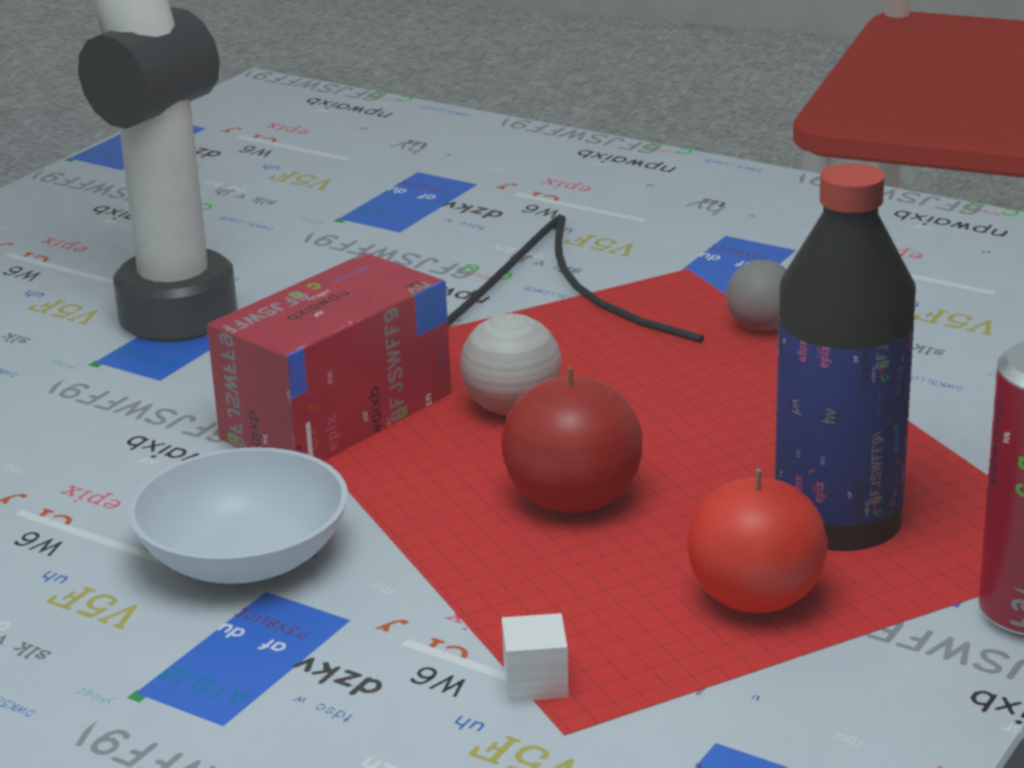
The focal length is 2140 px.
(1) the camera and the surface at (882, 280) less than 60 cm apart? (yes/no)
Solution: No.
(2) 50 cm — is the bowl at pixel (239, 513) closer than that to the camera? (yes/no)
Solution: No.
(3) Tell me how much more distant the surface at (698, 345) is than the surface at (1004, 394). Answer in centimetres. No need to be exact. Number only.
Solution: 33
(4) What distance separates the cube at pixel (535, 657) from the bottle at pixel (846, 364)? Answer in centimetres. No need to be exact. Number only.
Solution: 21
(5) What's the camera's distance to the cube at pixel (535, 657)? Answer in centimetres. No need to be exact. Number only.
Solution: 95
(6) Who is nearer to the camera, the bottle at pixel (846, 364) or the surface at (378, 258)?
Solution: bottle at pixel (846, 364)
